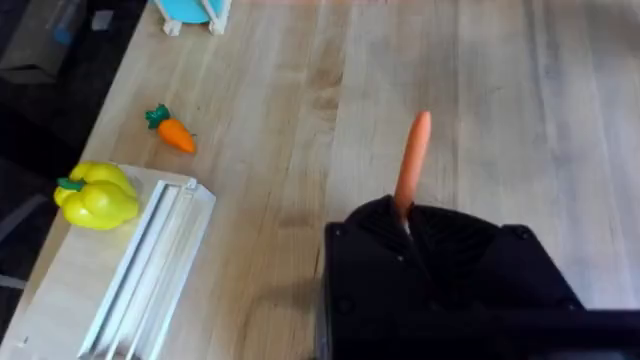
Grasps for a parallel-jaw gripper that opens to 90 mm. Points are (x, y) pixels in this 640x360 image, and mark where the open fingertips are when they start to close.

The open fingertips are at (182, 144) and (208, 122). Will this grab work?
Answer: No

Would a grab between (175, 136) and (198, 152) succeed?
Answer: No

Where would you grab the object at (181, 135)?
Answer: [[167, 155], [197, 128]]

